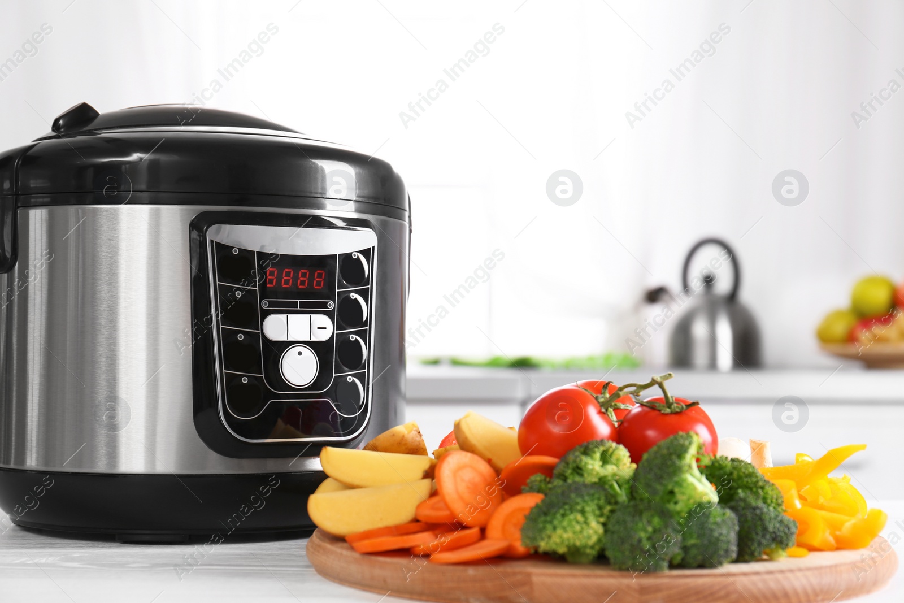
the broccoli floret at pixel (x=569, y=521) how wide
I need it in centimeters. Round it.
approximately 6 centimeters
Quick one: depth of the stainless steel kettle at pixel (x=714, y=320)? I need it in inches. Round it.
approximately 92 inches
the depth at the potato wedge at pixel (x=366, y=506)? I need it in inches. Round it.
approximately 31 inches
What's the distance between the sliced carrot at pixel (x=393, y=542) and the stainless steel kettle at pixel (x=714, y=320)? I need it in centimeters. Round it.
approximately 166 centimeters
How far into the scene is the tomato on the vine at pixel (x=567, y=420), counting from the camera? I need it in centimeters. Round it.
approximately 81 centimeters
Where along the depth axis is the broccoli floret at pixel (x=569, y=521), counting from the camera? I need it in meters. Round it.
approximately 0.71 meters
